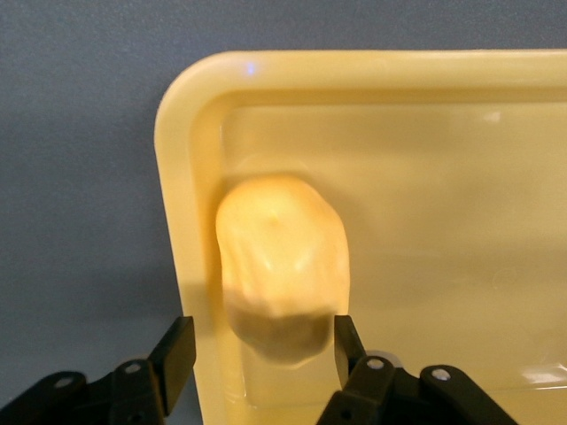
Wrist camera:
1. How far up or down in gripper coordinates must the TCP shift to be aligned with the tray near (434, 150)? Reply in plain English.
In the tool frame, the vertical correction needed to align with the tray near (434, 150) is 0.095 m up.
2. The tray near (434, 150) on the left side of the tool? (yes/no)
no
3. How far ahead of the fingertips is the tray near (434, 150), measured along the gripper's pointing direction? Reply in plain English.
The axial distance from the jaws to the tray near (434, 150) is 0.023 m.
